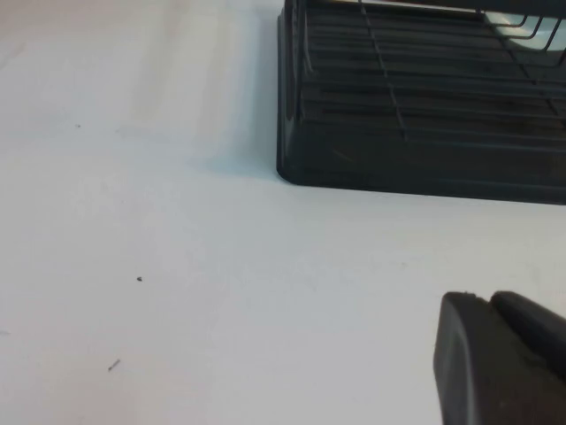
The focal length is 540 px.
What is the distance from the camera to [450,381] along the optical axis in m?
0.104

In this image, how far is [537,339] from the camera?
92 mm

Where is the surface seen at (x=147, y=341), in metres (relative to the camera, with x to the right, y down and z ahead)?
(-0.073, 0.066, 0.288)

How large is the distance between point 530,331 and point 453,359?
1.5 centimetres

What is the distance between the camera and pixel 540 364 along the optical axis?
0.085 m

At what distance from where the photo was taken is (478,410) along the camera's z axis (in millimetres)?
70

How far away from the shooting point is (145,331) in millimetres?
293

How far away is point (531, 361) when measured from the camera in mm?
85

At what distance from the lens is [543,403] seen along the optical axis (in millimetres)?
72

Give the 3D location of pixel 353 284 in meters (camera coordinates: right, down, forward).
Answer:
(0.040, 0.039, 0.315)

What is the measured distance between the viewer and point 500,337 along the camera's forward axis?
92mm

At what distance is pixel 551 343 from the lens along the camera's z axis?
0.297ft

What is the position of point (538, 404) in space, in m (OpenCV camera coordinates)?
(0.033, 0.025, 0.071)
